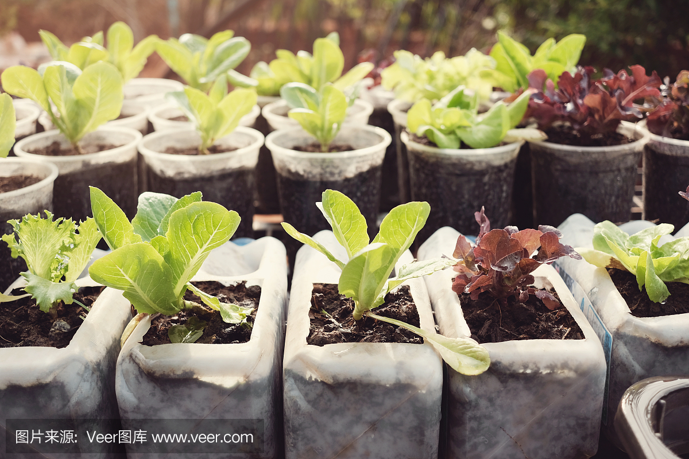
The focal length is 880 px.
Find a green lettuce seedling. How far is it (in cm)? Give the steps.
Location: (382, 264)
Endpoints: (324, 192), (481, 372)
Span in pixels = sqrt((481 - 324)**2 + (372 - 192)**2) = 239 px
Physical span ~ 16.9 cm
Distance from the camera = focal length * physical span / span in pixels = 880 * 16.9 / 239 = 62.2 cm
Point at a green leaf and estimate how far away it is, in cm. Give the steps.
Location: (196, 237)
Endpoints: (173, 290), (219, 204)
Span in pixels = sqrt((219 - 173)**2 + (290 - 204)**2) = 98 px
Physical span ~ 6.7 cm
Distance from the camera = focal length * physical span / span in pixels = 880 * 6.7 / 98 = 60.2 cm
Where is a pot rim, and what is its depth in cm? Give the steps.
Location: (78, 158)
Endpoints: (14, 151), (142, 135)
Span in pixels = sqrt((142 - 14)**2 + (151 - 135)**2) = 129 px
Physical span ~ 12.7 cm
Distance from the camera = focal length * physical span / span in pixels = 880 * 12.7 / 129 = 86.6 cm
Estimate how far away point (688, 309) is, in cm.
65.6
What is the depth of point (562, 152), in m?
0.848
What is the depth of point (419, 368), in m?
0.597
